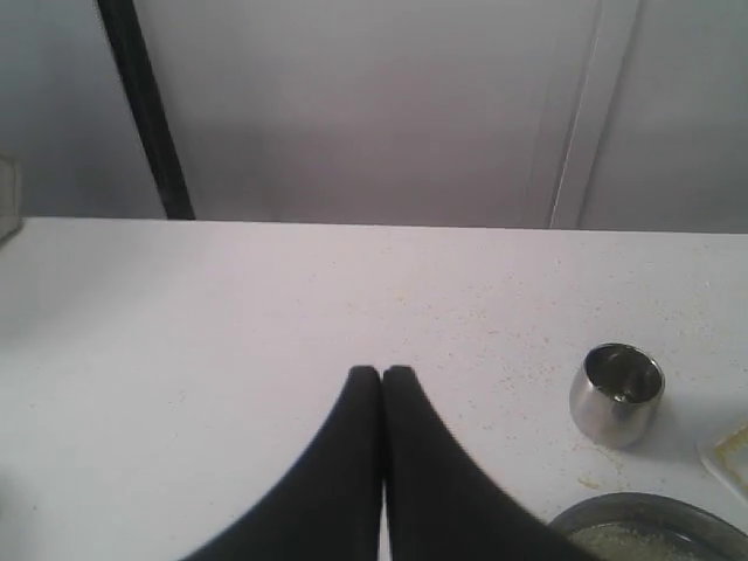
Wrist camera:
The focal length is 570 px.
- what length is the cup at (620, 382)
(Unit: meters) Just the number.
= 0.093
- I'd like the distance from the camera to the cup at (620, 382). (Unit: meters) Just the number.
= 0.534
